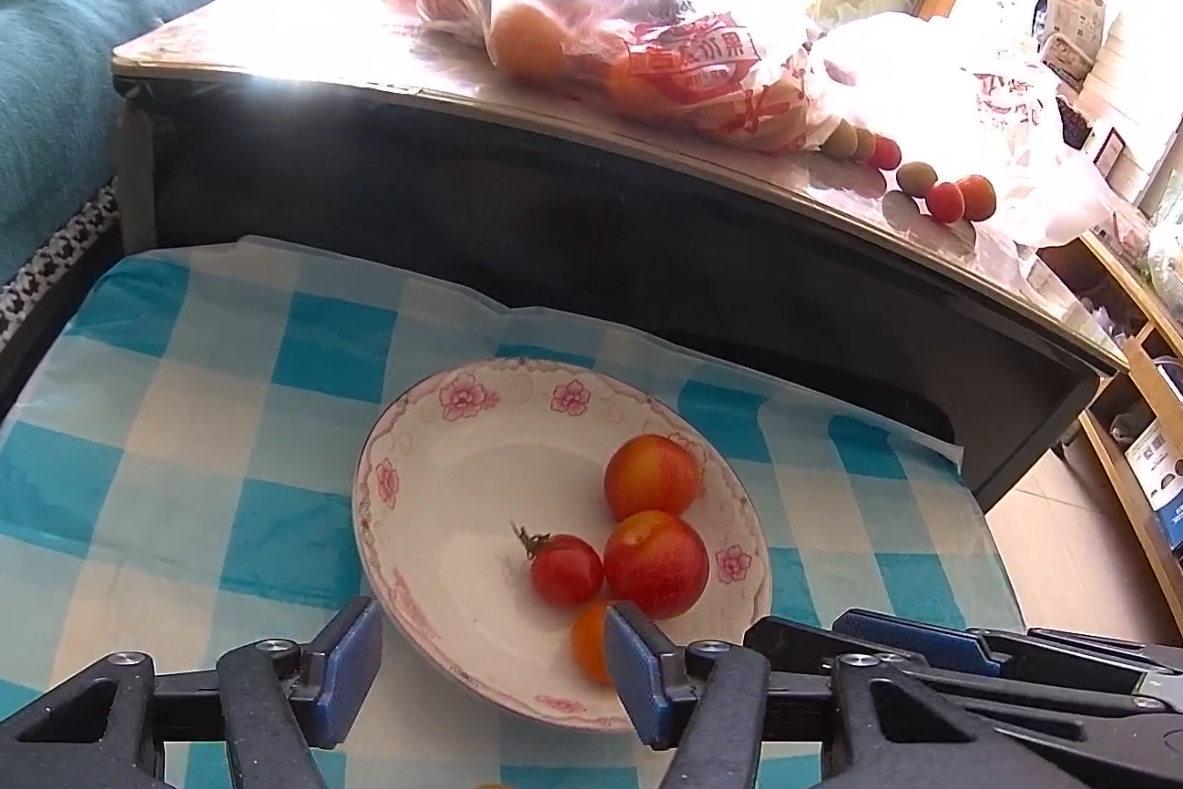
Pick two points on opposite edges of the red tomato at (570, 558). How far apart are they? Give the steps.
Actual size: about 2.8 cm
Edges: (530, 571), (595, 551)
Size in pixels = sqrt((595 - 530)^2 + (571 - 551)^2) = 68 px
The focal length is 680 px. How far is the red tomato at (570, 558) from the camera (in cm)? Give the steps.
Depth = focal length * actual size / size in pixels = 680 * 2.8 / 68 = 28.0 cm
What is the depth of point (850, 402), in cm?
40.3
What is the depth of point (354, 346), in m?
0.35
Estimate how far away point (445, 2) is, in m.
0.32
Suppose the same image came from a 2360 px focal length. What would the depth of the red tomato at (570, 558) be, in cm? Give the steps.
Depth = focal length * actual size / size in pixels = 2360 * 2.8 / 68 = 97.2 cm
